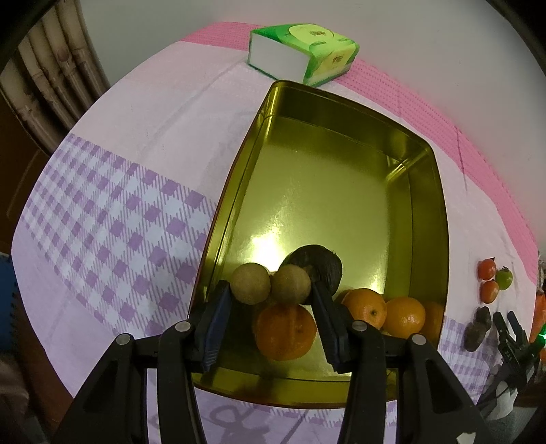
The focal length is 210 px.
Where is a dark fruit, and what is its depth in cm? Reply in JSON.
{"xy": [317, 265], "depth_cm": 13.1}
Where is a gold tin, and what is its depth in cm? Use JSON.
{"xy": [431, 219], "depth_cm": 15.7}
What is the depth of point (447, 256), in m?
0.13
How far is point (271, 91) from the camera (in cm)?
14.6
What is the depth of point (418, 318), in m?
0.12
